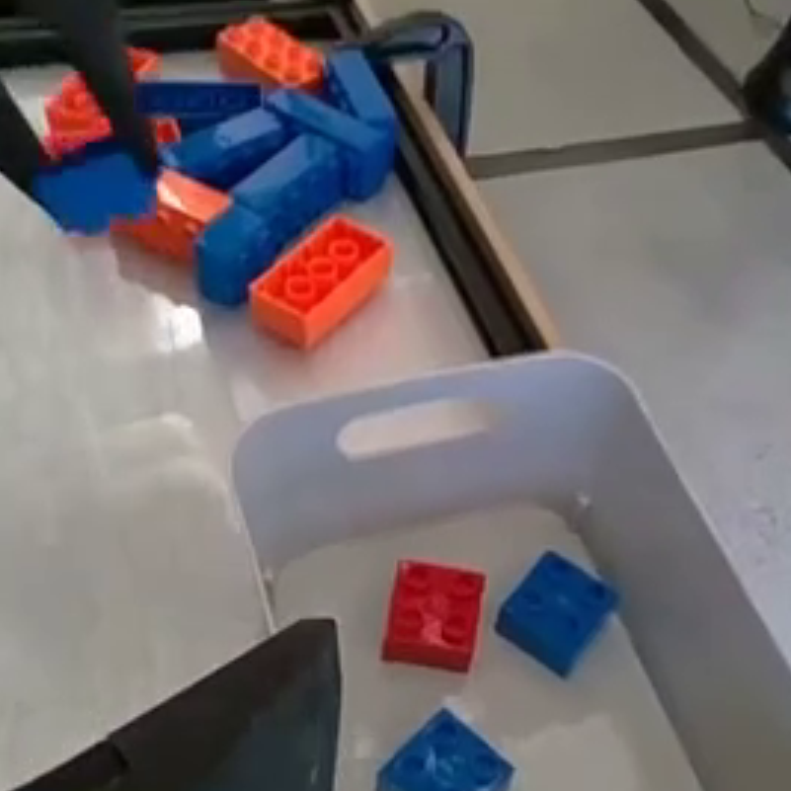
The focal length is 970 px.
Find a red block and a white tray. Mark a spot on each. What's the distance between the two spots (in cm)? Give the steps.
Red block: pixel (434, 623), depth ≈ 33.9 cm
White tray: pixel (671, 748), depth ≈ 33.6 cm
Gap in the image plane ≈ 9.3 cm
Depth gap = 33.9 - 33.6 = 0.3 cm
Straight-line distance = sqrt(gap in the image plane^2 + depth gap^2) = sqrt(9.3^2 + 0.3^2) = 9.3 cm
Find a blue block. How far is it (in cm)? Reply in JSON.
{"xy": [445, 774], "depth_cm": 30.1}
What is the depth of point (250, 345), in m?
0.43
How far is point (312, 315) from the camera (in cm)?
41.5
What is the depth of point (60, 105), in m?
0.47
